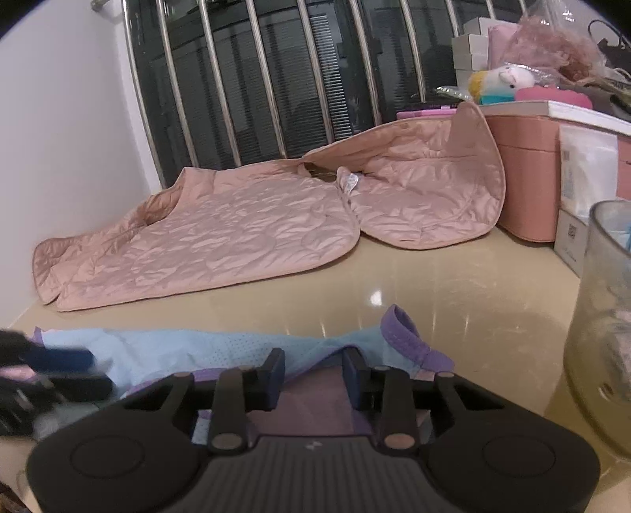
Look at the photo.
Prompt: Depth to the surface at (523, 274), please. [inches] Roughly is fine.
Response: The surface at (523, 274) appears at a camera distance of 9 in.

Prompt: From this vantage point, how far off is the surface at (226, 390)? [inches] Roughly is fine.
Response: In this image, the depth of the surface at (226, 390) is roughly 3 in.

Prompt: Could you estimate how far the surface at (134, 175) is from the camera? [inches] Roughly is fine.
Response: Looking through the camera, the surface at (134, 175) is about 33 in away.

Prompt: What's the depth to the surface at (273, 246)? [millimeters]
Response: Relative to the camera, the surface at (273, 246) sits at a depth of 343 mm.

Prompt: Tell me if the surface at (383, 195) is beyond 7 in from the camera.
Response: Yes

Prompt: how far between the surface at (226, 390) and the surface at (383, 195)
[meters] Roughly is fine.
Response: The distance from the surface at (226, 390) to the surface at (383, 195) is 0.41 m.

